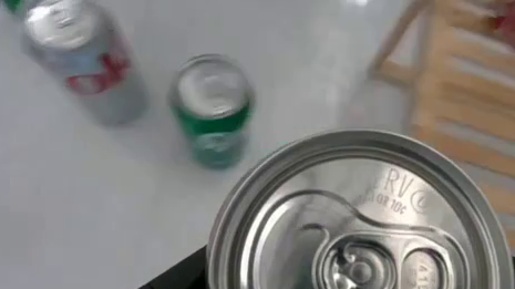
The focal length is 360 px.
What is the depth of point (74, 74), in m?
0.27
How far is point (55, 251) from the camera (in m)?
0.34
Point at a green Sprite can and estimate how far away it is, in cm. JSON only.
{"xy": [212, 90], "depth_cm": 27.6}
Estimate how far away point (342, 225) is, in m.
0.07
